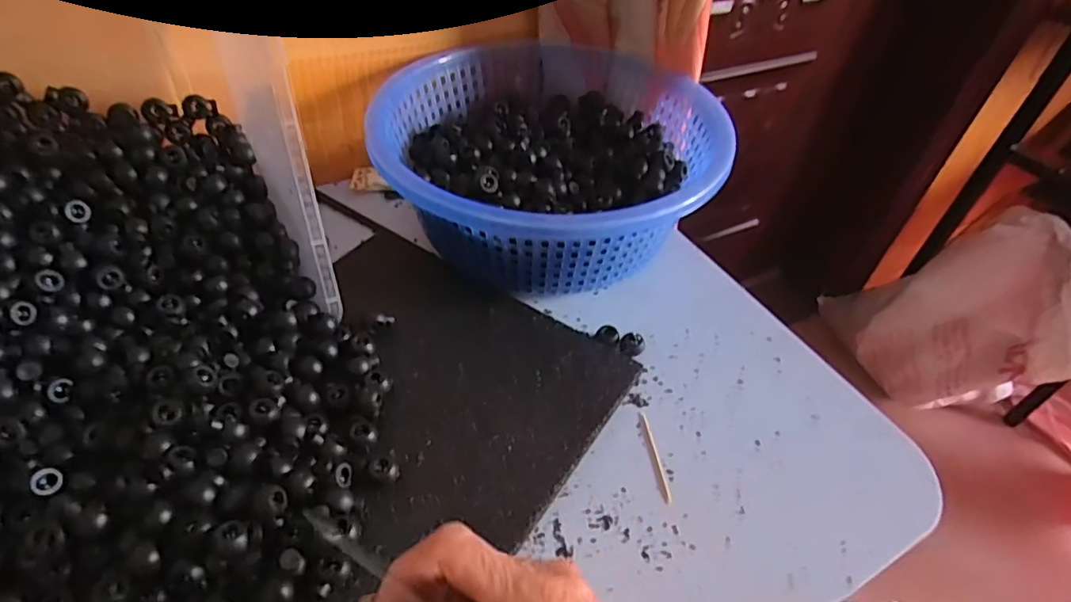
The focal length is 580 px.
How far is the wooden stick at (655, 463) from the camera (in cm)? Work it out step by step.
Endpoints: (641, 410), (670, 503)
Actual size: about 6.1 cm
Size in the image = sqrt((670 - 641)^2 + (503 - 410)^2) = 97 px
Distance = focal length * actual size / size in the image = 580 * 6.1 / 97 = 36.5 cm
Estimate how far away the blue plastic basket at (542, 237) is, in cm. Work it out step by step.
Endpoints: (365, 150), (737, 150)
Actual size: about 30.8 cm
Size in the image = 737 - 365 = 372 px
Distance = focal length * actual size / size in the image = 580 * 30.8 / 372 = 48.0 cm
